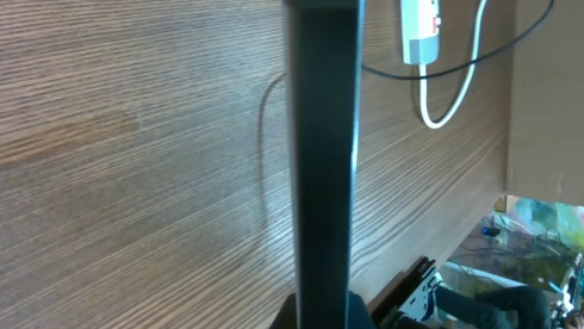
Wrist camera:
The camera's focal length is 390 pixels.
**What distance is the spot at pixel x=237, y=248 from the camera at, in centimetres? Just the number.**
34.6

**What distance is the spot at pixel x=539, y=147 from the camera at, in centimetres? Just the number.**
78.2

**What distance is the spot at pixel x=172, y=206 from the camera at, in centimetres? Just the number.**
29.8

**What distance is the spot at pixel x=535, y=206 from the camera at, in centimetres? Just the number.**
218.5

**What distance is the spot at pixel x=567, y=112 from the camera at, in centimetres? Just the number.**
72.1

